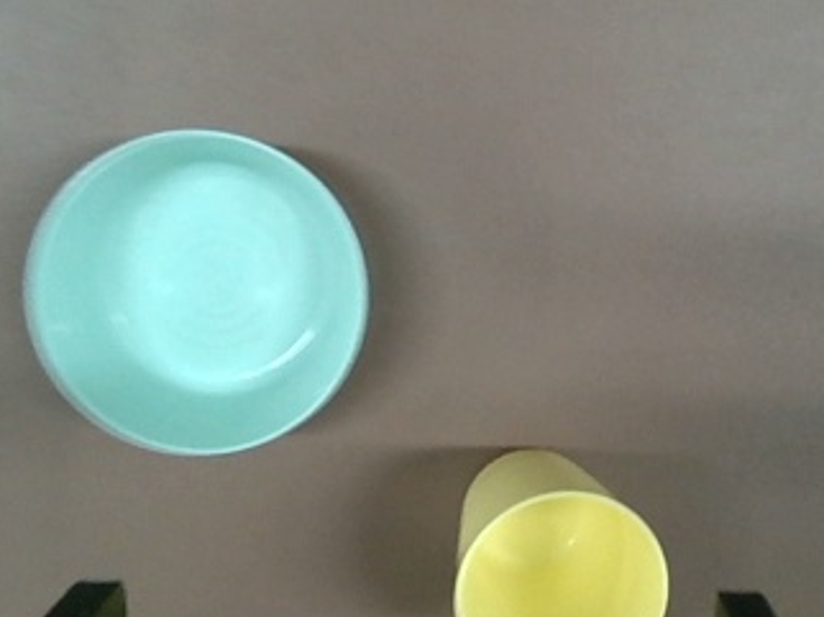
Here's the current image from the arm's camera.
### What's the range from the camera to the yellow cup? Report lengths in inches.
16.4

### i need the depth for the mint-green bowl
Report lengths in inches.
15.8

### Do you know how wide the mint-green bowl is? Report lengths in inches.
4.9

